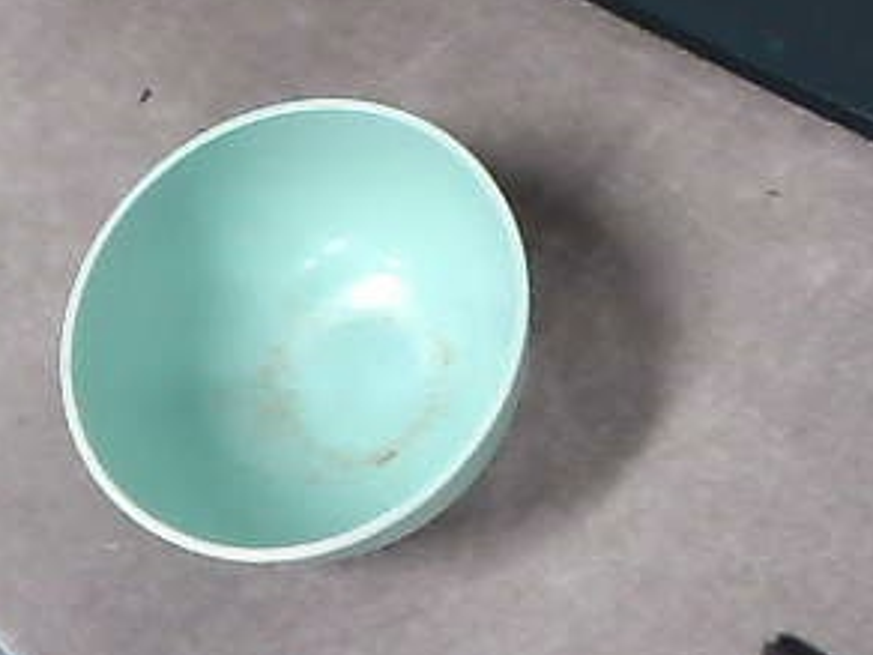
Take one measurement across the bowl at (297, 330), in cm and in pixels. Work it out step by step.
True size ≈ 11.8 cm
Edges: (61, 331), (530, 331)
Size in pixels = 530 - 61 = 469 px
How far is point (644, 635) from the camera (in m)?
0.325
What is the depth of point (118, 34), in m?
0.450
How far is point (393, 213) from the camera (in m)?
0.364
